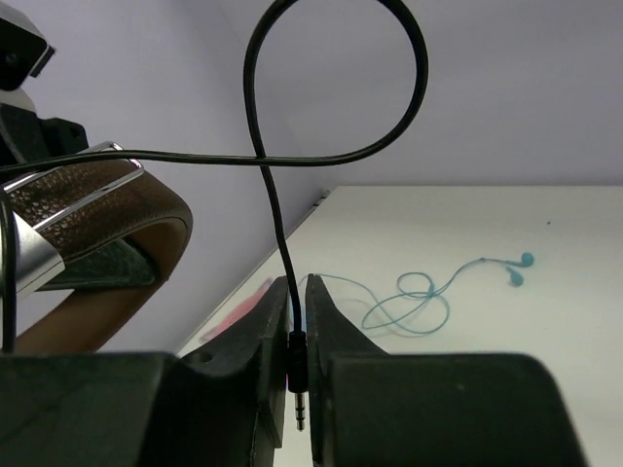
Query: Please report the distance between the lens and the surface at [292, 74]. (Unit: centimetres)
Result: About 80.3 cm.
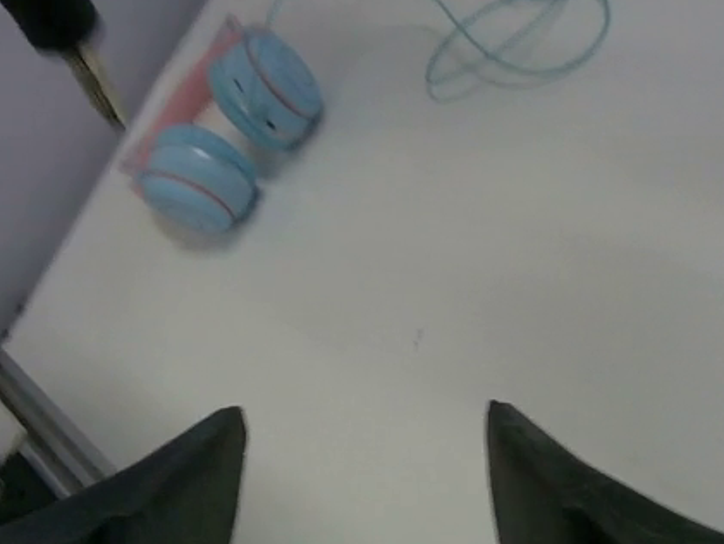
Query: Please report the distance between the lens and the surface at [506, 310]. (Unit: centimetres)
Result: About 36.8 cm.
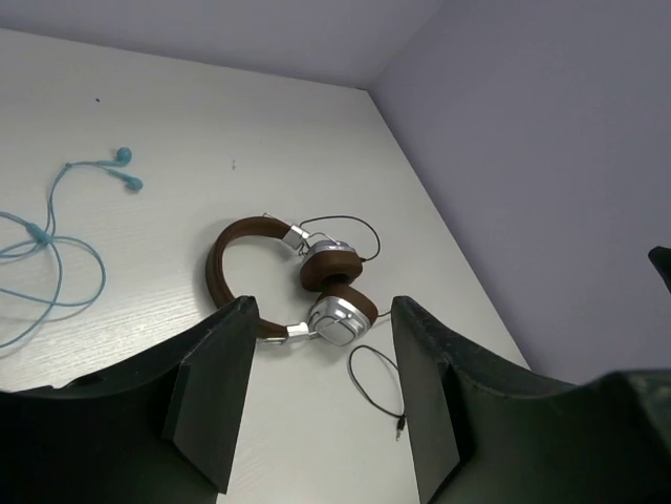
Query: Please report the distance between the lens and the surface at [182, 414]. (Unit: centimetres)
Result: About 8.2 cm.
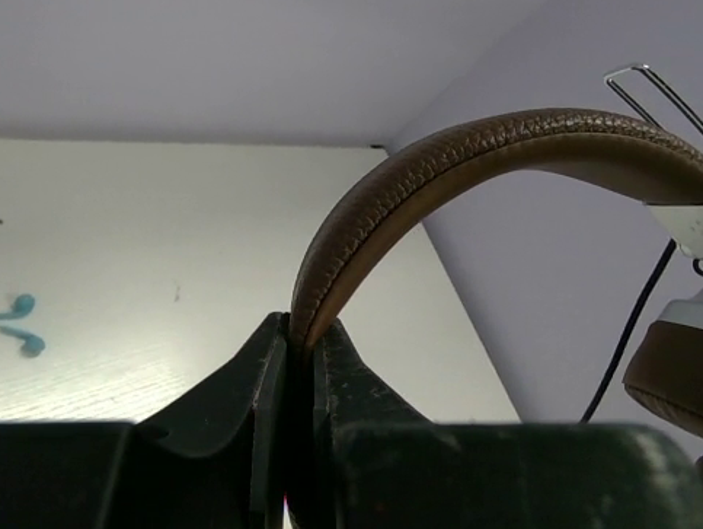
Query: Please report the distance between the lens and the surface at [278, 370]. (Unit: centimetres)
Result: About 10.3 cm.
